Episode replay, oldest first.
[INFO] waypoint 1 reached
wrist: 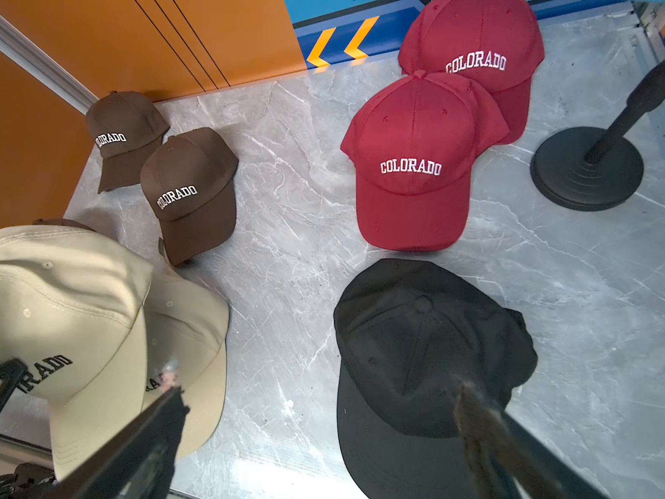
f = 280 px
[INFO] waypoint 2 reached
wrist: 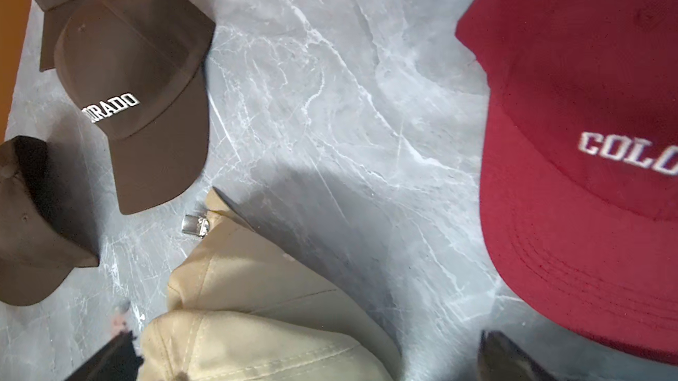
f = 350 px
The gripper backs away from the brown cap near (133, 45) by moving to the right.
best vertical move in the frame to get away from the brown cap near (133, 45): down
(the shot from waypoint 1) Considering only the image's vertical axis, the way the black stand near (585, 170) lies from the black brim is up.
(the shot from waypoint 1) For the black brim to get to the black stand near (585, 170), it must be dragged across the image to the right.
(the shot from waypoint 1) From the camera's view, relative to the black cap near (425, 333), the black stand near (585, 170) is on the right.
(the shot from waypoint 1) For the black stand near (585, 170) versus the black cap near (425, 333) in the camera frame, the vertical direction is up.
